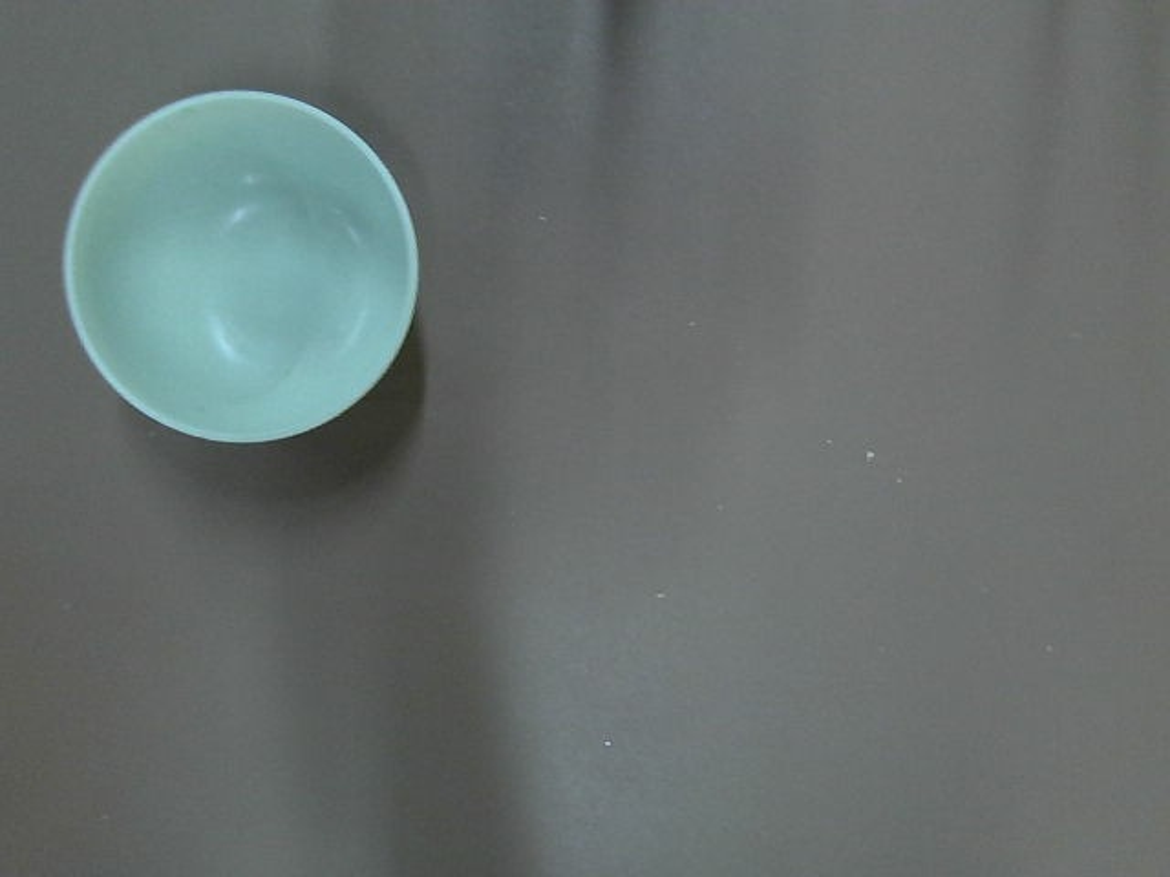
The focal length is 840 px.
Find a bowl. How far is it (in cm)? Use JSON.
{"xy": [242, 251], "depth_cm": 37.5}
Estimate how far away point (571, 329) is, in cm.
38.5
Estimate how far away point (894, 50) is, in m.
0.386
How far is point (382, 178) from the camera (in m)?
0.327
